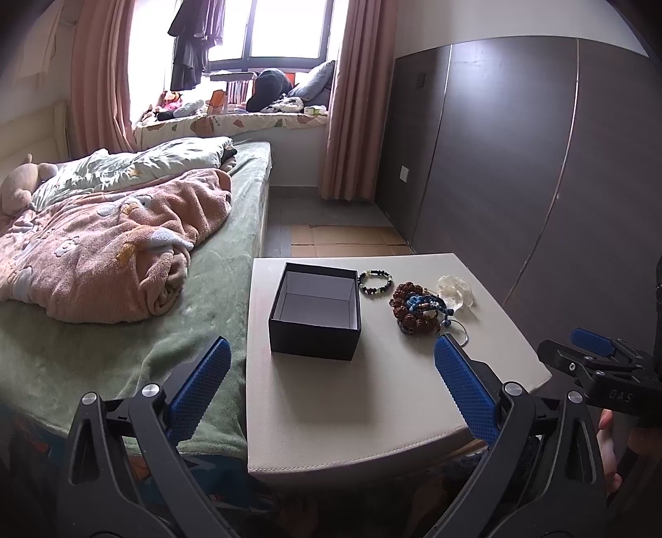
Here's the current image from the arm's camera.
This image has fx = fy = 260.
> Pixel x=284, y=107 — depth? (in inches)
about 64.1in
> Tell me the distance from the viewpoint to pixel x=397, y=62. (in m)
about 1.339m
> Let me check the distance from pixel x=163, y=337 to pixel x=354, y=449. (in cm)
about 28.1cm
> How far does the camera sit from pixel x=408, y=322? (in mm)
about 343mm
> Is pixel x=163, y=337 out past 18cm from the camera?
yes
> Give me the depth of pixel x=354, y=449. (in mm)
about 208mm
